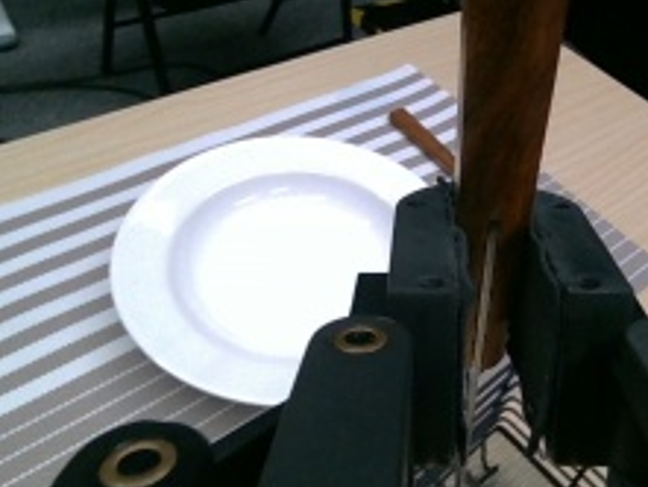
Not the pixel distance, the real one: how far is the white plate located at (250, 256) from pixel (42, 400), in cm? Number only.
13.7
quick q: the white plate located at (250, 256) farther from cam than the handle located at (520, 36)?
Yes
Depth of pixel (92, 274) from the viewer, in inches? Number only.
16.7
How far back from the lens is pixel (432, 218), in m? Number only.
0.094
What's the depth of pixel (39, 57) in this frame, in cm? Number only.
170.4
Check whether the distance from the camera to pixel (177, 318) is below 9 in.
No
